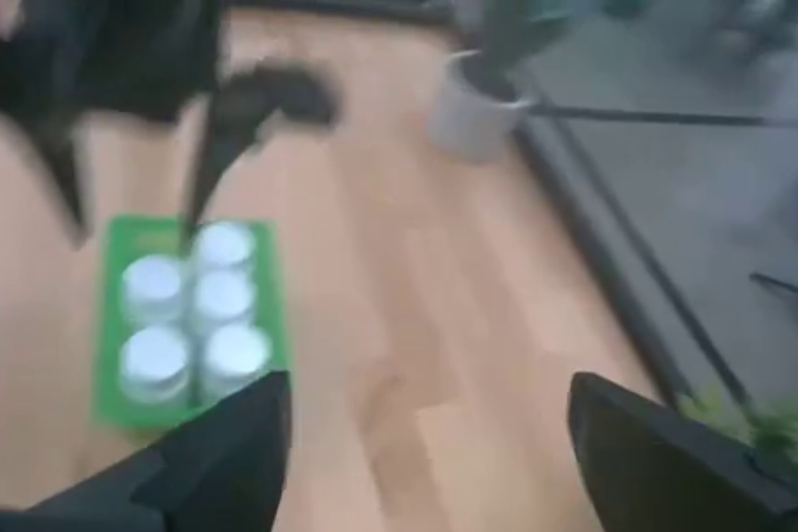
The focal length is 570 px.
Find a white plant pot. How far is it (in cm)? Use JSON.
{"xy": [473, 119], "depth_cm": 59.2}
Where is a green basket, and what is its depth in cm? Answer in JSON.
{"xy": [139, 235], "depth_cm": 39.8}
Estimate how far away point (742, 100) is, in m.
3.131
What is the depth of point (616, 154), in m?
2.475
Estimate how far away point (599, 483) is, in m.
0.093
